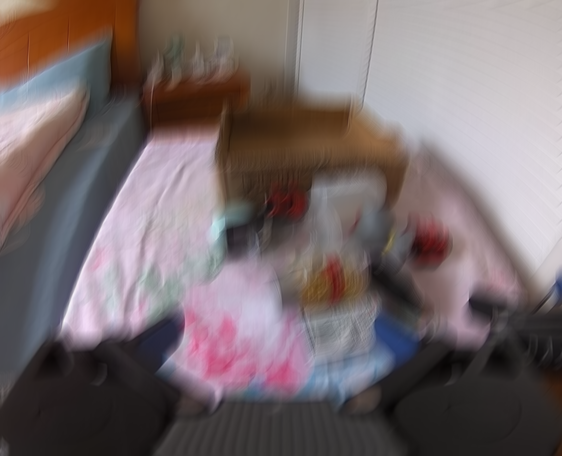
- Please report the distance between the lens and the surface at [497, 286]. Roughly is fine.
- 294mm
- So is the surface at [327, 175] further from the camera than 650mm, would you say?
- no
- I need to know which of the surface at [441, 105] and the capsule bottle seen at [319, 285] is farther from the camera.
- the surface at [441, 105]
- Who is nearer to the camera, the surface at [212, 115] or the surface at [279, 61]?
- the surface at [212, 115]
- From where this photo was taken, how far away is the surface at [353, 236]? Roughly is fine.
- 329mm
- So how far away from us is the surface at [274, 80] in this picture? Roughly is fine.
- 1547mm
